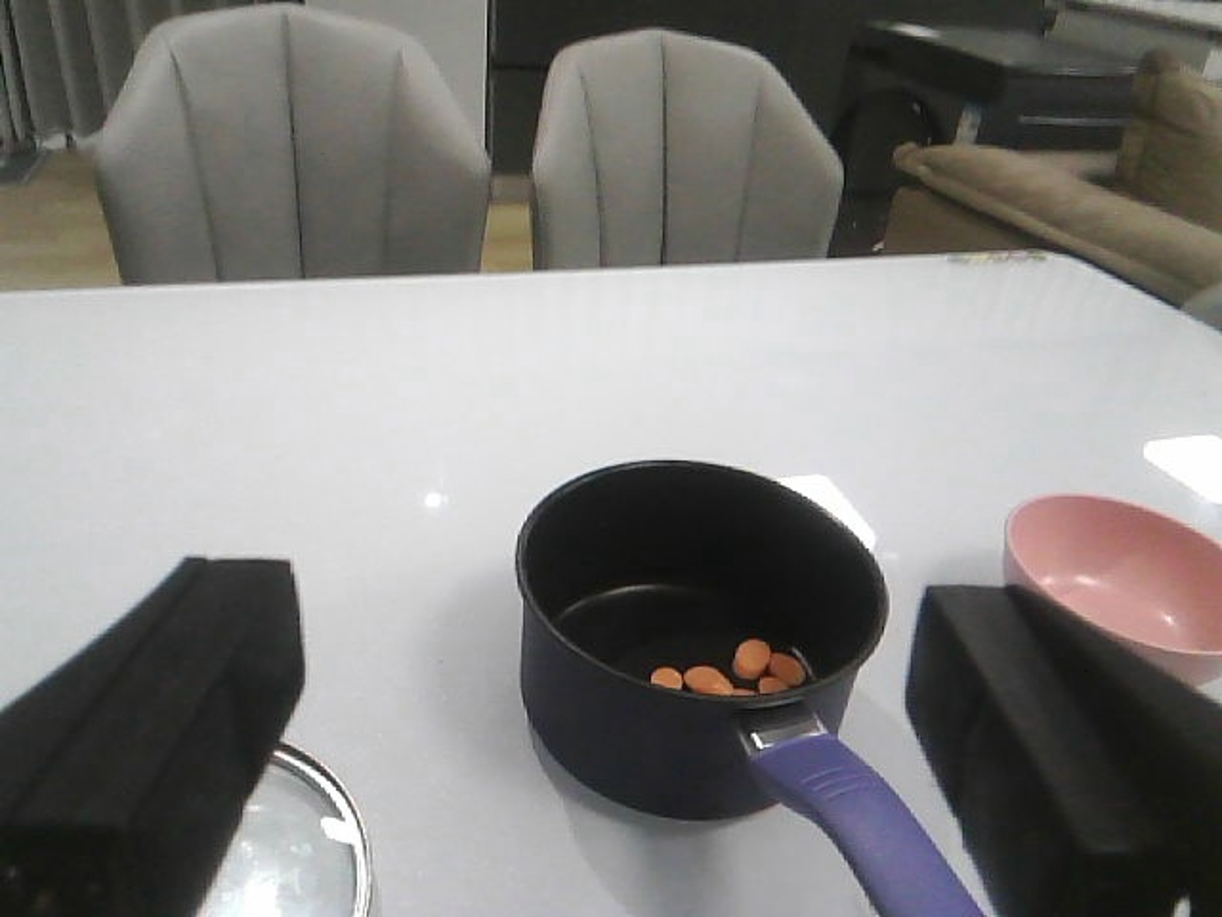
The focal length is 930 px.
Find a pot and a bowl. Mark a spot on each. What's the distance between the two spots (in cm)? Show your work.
Pot: pixel (655, 564), depth: about 52.4 cm
Bowl: pixel (1127, 568), depth: about 56.5 cm
Gap in the image plane: about 28.4 cm
Depth gap = 56.5 - 52.4 = 4.1 cm
Total distance = sqrt(gap in the image plane^2 + depth gap^2) = sqrt(28.4^2 + 4.1^2) = 28.7 cm
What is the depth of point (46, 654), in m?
0.466
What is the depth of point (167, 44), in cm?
116.5
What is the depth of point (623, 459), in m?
0.663
